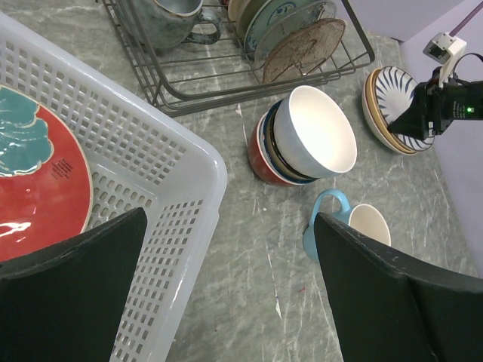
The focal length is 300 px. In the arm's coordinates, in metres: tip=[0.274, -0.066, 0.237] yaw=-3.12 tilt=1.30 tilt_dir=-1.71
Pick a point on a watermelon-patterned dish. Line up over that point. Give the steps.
Watermelon-patterned dish: pixel (46, 182)
Where the gripper would land: (146, 257)
Error right in the image ≈ -0.101 m
Error up in the image ≈ 0.063 m
Image right, in the arm's axes = (cos(yaw), sin(yaw)) = (cos(-3.12), sin(-3.12)) = (-1.000, -0.022)
Image up, in the arm's axes = (-sin(yaw), cos(yaw)) = (0.022, -1.000)
Move = error right × image right + error up × image up = -0.101 × (-1.000, -0.022) + 0.063 × (0.022, -1.000) = (0.102, -0.061) m
New position = tip + move = (0.274, -0.066) + (0.102, -0.061) = (0.376, -0.127) m
Distance to move = √(0.102² + (-0.061)²) = 0.119 m
Lined up before moving (within 0.02 m)? 0.119 ≥ 0.02, so no
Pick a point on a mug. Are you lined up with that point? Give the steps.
Mug: pixel (168, 20)
Where the gripper would land: (146, 257)
Error right in the image ≈ -0.022 m (measured parallel to the ground, though from here the point appears right of the landing spot)
Error up in the image ≈ 0.254 m
Image right, in the arm's axes = (cos(yaw), sin(yaw)) = (cos(-3.12), sin(-3.12)) = (-1.000, -0.022)
Image up, in the arm's axes = (-sin(yaw), cos(yaw)) = (0.022, -1.000)
Move = error right × image right + error up × image up = -0.022 × (-1.000, -0.022) + 0.254 × (0.022, -1.000) = (0.028, -0.254) m
New position = tip + move = (0.274, -0.066) + (0.028, -0.254) = (0.302, -0.320) m
Distance to move = √(0.028² + (-0.254)²) = 0.256 m
Lined up (within 0.02 m)? 0.256 ≥ 0.02, so no
